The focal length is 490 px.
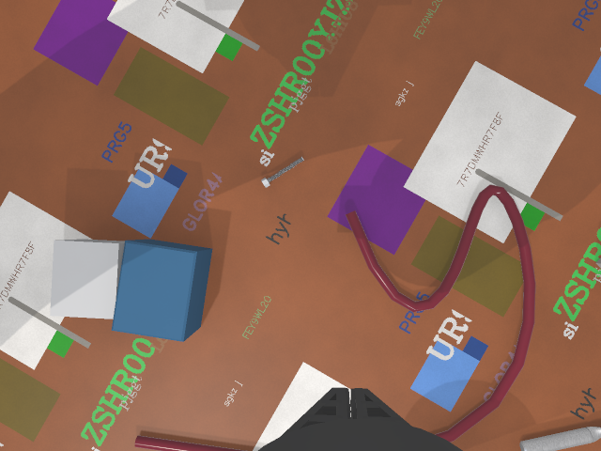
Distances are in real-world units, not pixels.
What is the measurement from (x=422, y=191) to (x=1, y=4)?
273 millimetres

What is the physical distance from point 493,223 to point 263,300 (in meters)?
0.14

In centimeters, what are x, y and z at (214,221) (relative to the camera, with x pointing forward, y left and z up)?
(28.5, 5.0, 0.2)

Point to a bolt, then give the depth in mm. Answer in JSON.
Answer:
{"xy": [280, 173], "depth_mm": 281}

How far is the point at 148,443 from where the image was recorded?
0.28 m

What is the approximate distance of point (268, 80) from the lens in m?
0.28

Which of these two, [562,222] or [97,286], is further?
[562,222]

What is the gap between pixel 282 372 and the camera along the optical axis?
0.28 m

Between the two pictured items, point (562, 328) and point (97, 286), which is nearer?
point (97, 286)

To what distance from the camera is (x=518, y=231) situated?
0.900 ft

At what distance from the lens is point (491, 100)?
0.923ft

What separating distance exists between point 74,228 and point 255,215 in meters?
0.11

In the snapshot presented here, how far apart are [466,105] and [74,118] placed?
23.0 centimetres

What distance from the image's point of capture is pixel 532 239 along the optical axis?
28.0cm

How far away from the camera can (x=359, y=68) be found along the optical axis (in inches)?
11.17

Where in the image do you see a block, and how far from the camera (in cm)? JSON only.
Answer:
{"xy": [161, 288], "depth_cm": 24.6}

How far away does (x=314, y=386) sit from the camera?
11.13 inches

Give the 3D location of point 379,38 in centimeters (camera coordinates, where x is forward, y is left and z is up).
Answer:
(28.3, -4.6, 10.9)
